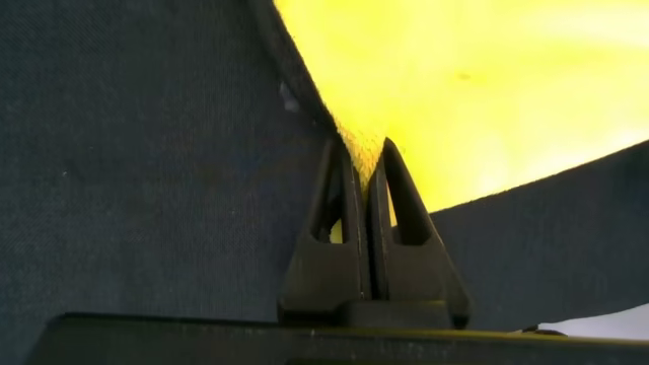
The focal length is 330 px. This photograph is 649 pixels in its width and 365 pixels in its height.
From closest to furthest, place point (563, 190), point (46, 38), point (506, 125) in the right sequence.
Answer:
1. point (46, 38)
2. point (506, 125)
3. point (563, 190)

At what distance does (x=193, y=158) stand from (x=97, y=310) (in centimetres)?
11.3

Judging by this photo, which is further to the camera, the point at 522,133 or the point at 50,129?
the point at 522,133

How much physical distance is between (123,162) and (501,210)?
0.293 m

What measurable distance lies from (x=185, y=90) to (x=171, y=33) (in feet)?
0.112

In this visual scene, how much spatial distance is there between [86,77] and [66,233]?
9.4 centimetres

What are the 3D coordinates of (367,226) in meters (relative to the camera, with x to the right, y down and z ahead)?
(0.015, 0.014, 0.098)

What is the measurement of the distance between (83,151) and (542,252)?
368 millimetres

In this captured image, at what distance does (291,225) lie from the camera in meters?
0.229

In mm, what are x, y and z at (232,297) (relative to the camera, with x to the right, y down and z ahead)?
(-59, 80, 225)

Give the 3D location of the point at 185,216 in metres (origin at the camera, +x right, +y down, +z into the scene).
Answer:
(-0.086, 0.023, 0.211)

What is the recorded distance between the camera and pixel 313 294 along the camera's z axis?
0.079 meters

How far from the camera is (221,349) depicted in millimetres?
53

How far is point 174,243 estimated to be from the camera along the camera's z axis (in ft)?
0.693

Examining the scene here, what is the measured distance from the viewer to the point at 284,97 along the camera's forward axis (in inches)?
8.52

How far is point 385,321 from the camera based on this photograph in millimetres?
68

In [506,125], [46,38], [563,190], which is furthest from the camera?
[563,190]

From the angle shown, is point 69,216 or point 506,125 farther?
point 506,125

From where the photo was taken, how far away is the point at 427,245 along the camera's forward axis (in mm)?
90

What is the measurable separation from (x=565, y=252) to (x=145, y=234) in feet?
1.160

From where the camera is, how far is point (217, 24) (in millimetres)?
202

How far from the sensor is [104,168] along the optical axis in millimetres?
196
